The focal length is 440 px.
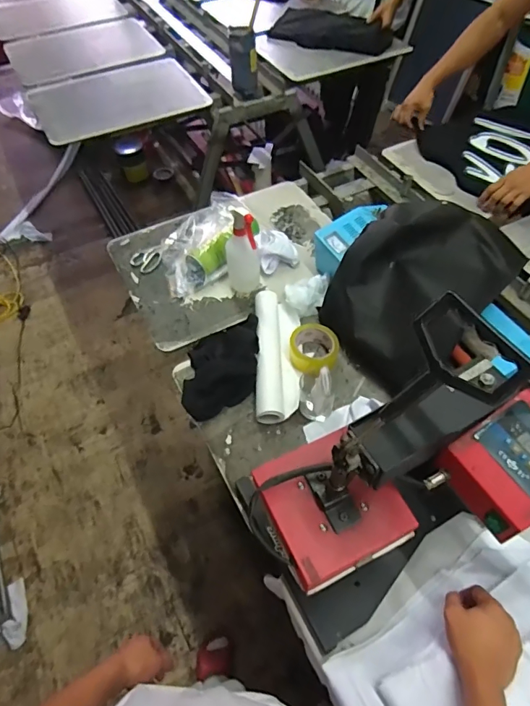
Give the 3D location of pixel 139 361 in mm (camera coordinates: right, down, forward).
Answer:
(-539, 44, 1908)

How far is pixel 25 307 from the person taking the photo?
6.824 feet

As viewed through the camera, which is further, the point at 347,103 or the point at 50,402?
the point at 347,103

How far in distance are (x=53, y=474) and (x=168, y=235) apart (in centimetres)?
101.8

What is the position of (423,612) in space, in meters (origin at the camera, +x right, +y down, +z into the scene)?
(0.233, 0.382, 0.609)

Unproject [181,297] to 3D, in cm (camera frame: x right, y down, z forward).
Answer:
(-19.2, -12.6, 103.5)

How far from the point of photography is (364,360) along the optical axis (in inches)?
34.46

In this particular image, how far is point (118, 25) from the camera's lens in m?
2.204

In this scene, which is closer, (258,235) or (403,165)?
(258,235)

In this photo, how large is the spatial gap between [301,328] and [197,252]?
310mm

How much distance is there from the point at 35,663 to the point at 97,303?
4.649ft

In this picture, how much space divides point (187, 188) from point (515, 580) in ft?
8.313

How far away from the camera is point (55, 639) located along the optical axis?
1295mm

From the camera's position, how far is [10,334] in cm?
196.9

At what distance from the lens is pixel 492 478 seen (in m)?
0.487

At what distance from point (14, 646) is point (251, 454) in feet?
3.623

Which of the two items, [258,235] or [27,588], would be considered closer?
[258,235]

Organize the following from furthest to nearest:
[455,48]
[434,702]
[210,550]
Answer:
[210,550] > [455,48] > [434,702]

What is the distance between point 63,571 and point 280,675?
0.768 m

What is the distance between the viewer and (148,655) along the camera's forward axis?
2.003 feet

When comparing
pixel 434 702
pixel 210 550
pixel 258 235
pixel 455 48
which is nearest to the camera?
pixel 434 702

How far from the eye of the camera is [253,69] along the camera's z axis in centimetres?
160.3

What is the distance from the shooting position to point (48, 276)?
7.289 ft
